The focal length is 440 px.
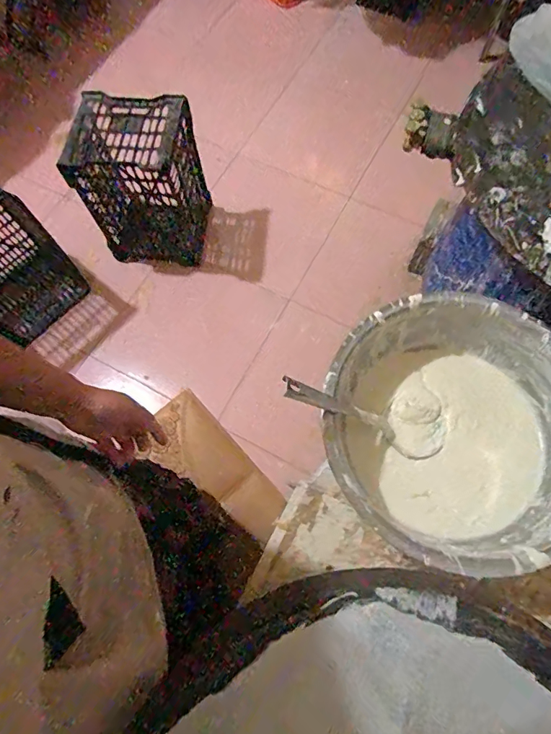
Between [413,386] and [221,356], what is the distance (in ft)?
2.59

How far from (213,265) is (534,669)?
1315mm

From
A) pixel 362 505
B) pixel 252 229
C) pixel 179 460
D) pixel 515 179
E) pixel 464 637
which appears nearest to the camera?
pixel 464 637

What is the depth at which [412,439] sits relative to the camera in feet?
2.38

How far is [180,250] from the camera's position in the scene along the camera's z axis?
4.707 feet

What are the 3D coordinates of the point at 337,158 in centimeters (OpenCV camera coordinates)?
(22.3, -75.6, 159.7)

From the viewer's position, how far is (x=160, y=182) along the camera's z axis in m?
1.15

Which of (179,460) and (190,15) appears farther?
(190,15)

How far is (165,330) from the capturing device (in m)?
1.42

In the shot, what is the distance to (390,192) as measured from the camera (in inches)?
58.55

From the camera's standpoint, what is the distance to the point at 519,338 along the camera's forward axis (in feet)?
2.29

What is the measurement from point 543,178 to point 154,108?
952 mm

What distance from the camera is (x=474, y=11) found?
1.33 m

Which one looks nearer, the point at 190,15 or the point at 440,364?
the point at 440,364

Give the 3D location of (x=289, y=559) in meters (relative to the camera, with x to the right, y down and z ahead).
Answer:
(0.022, 0.300, 0.688)

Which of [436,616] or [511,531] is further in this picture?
[511,531]

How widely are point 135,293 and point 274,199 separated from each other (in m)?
0.65

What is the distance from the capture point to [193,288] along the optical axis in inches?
57.93

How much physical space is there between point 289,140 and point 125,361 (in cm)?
102.6

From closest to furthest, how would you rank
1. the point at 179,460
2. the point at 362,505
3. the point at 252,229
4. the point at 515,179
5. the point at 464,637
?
the point at 464,637 → the point at 362,505 → the point at 515,179 → the point at 179,460 → the point at 252,229

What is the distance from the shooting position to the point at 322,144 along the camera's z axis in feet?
5.31

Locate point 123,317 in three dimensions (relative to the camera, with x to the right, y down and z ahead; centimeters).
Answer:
(-48.6, -15.8, 141.1)

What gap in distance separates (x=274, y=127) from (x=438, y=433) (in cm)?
141.6
